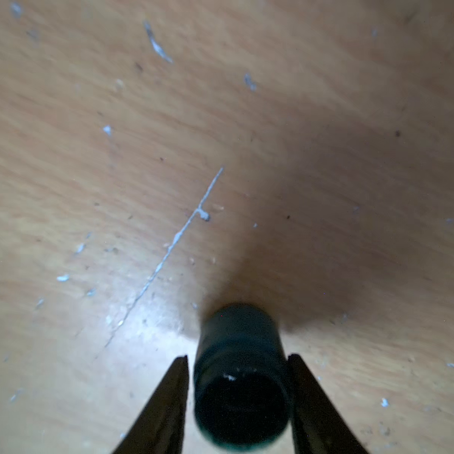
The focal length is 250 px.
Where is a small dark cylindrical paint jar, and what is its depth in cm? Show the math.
Position in the image: (260, 372)
Edge pixels: (194, 378), (289, 376)
Size in the image = √((289 - 194)² + (378 - 376)²) = 95 px
True size ≈ 3.0 cm
Distance from the camera = focal length · true size / size in the image = 250 · 3.0 / 95 = 7.9 cm
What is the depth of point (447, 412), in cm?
11.7
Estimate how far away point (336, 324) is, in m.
0.106
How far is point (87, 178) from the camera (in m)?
0.092
